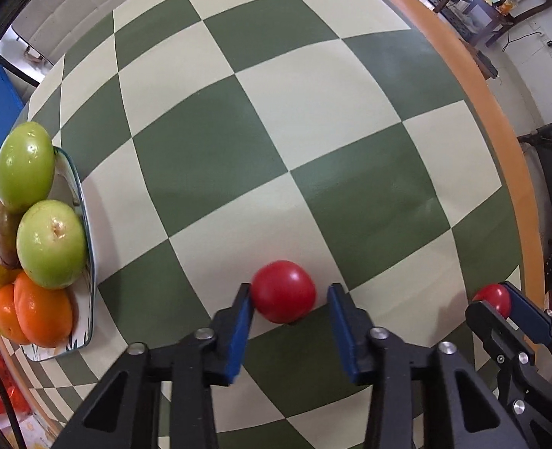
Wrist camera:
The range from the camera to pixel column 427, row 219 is 12.1 centimeters.
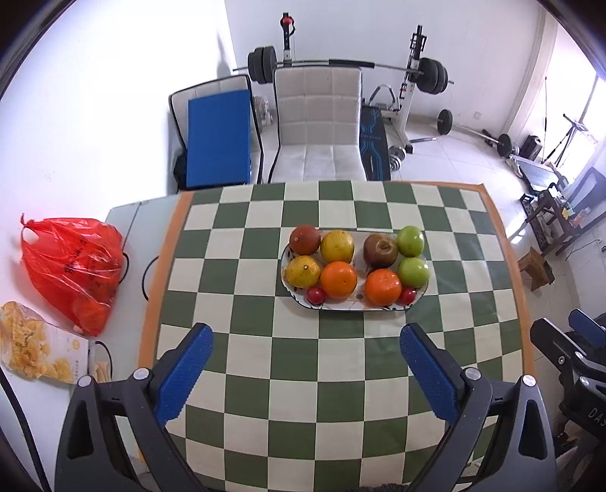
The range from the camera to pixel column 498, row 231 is 45.9 centimeters.
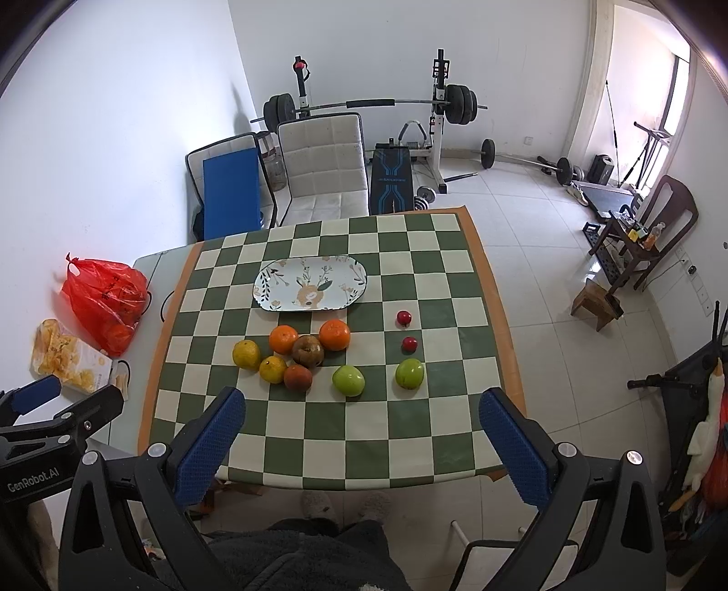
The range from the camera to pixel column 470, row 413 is 48.2 centimeters.
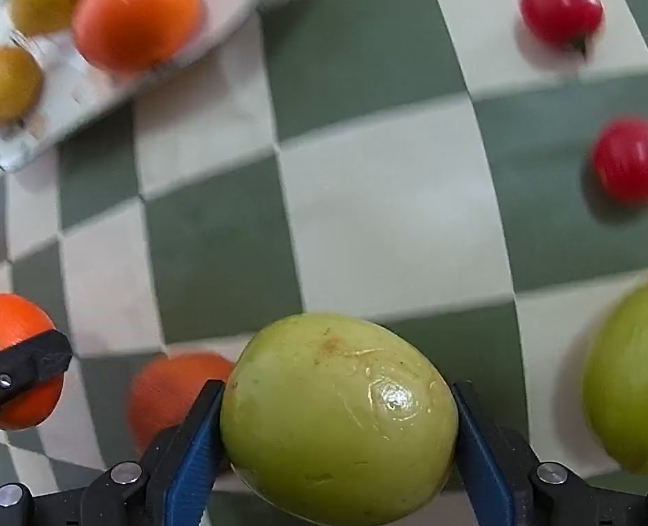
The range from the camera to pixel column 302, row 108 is 16.5 centimeters.
